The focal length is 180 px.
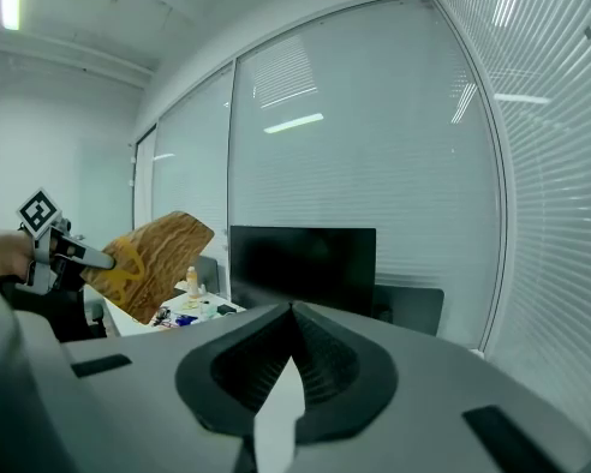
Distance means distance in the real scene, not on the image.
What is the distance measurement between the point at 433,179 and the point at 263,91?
37.58 inches

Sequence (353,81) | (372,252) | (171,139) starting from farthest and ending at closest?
(171,139) → (353,81) → (372,252)

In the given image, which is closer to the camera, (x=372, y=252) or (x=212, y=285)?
(x=372, y=252)

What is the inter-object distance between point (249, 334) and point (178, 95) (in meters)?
2.215

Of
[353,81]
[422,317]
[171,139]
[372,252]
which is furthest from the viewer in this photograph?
[171,139]

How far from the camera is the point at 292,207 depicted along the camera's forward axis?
2.619ft

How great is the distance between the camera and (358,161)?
64.2 cm

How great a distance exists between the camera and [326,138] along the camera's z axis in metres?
0.692

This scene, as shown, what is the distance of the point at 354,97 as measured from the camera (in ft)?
2.001

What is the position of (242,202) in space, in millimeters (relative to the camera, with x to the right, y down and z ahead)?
(-290, -183, 943)

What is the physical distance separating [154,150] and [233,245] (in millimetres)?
1802

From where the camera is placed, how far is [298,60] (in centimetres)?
70.5

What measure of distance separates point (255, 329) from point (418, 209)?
0.671 meters

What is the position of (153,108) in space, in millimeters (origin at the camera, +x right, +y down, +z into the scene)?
(-1852, -1607, 1629)

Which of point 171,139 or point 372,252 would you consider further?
point 171,139

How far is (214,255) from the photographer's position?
109.0cm

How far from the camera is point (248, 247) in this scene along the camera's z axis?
2.416 ft

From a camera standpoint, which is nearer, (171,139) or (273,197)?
(273,197)

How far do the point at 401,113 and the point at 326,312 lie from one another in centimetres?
77.0

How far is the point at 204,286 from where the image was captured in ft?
3.664

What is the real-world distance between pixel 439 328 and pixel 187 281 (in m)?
1.289

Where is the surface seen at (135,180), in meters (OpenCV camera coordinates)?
(-2.336, -0.760, 2.036)

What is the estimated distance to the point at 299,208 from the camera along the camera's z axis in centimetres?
78.2
